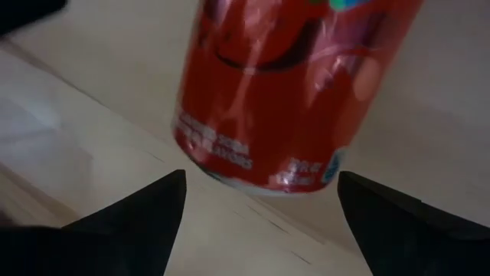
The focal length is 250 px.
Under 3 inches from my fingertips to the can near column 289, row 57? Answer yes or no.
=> yes
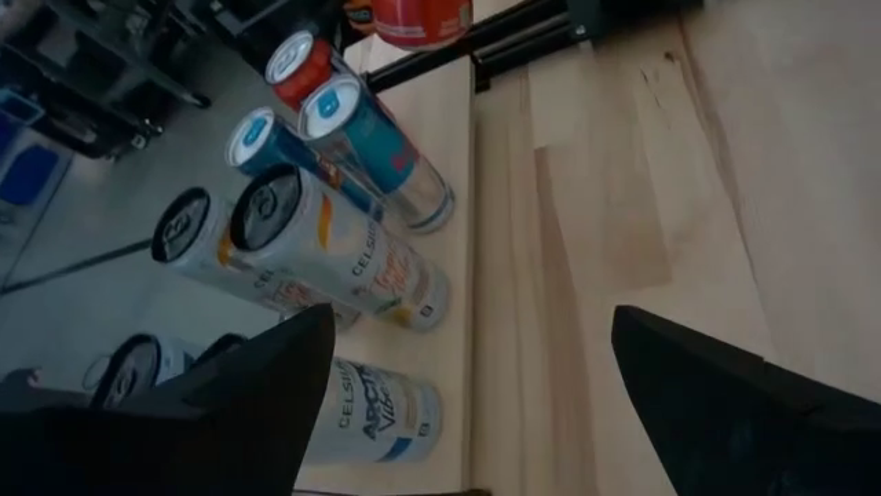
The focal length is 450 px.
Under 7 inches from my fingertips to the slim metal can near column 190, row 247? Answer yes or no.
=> no
